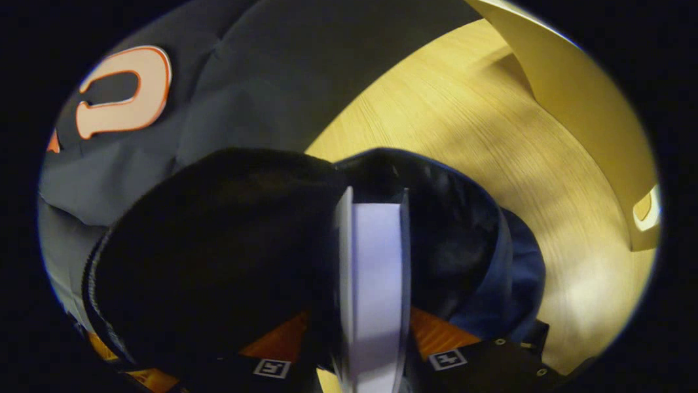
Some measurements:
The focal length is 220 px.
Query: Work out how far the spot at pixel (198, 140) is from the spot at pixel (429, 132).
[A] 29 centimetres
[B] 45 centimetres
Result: [B]
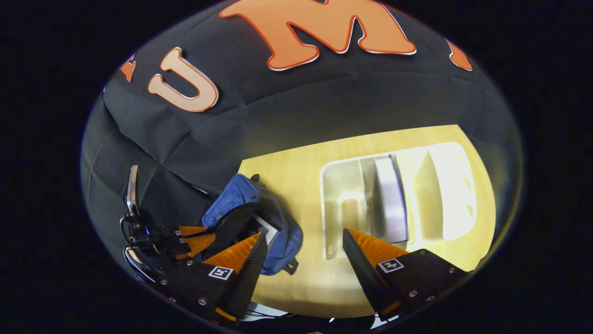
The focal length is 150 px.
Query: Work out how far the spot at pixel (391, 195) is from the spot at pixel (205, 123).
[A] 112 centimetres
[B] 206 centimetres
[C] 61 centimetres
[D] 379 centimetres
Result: [C]
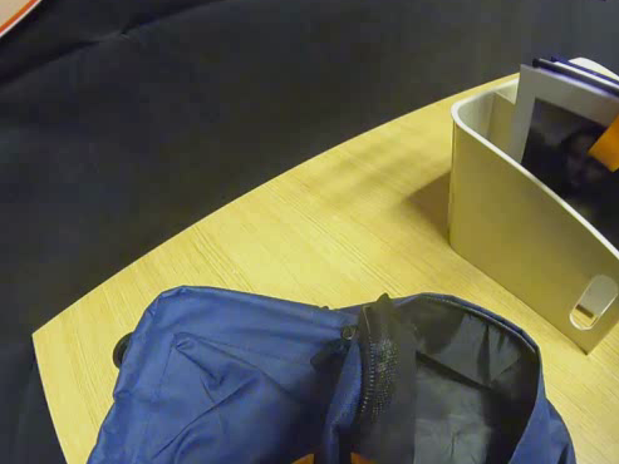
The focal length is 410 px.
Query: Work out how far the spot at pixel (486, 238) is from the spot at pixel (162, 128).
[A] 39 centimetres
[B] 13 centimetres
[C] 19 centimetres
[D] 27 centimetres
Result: [A]
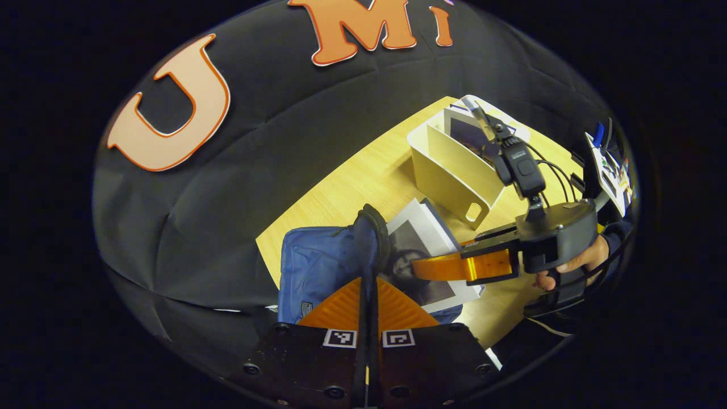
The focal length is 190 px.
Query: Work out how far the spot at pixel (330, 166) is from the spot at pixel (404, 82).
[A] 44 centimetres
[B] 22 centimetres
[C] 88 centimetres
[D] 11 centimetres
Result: [A]
